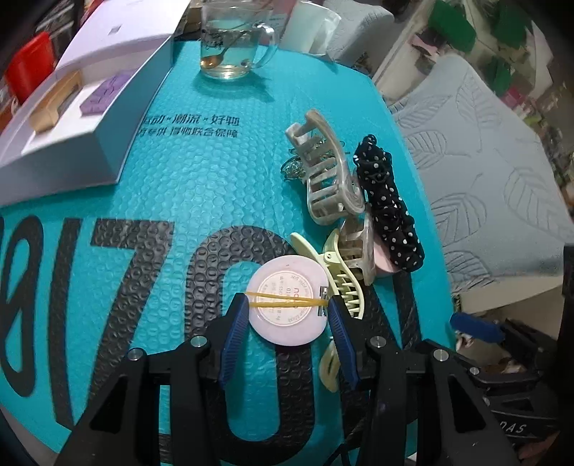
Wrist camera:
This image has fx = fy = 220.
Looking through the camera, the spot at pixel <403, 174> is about 9.0 inches away.
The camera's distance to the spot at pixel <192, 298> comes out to 5.0 inches.
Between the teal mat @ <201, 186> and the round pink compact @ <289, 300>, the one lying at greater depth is the teal mat.
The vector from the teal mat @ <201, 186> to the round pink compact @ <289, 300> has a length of 4.2 inches.
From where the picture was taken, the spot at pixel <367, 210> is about 5.6 inches away.
